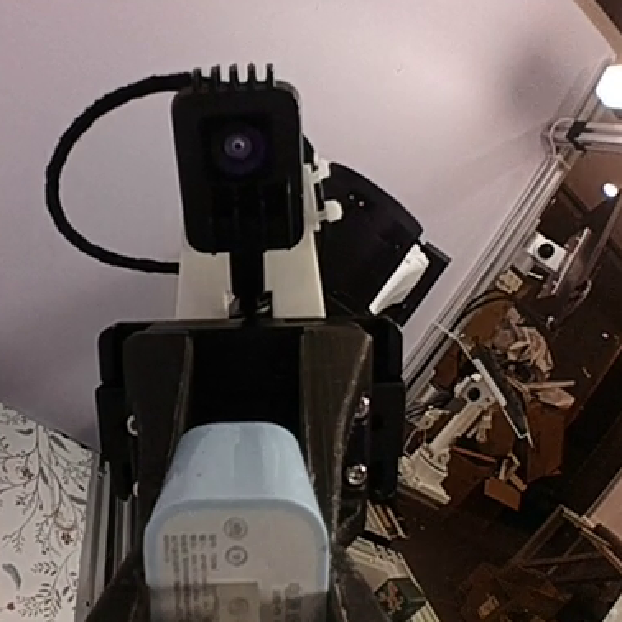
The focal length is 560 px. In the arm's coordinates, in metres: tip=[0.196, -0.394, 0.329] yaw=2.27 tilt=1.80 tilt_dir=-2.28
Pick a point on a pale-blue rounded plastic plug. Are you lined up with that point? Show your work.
Pale-blue rounded plastic plug: pixel (234, 540)
Going straight down, the gripper lands: below the image
Gap right in the image: about -0.011 m
Gap up in the image: about -0.017 m (as if seen from straight overhead; perspective puts the point's pixel above the landing spot)
Image right, in the arm's axes = (cos(yaw), sin(yaw)) = (cos(2.27), sin(2.27)) = (-0.644, 0.765)
Image up, in the arm's axes = (-sin(yaw), cos(yaw)) = (-0.765, -0.644)
Move = gap right * image right + gap up * image up = -0.011 * (-0.644, 0.765) + (-0.017) * (-0.765, -0.644) = (0.020, 0.003) m
Goal = tip + move = (0.196, -0.394) + (0.020, 0.003) = (0.216, -0.391) m
Distance to move = sqrt(0.020^2 + 0.003^2) = 0.02022 m
Lined up (within 0.02 m)? 0.02022 >= 0.02, so no
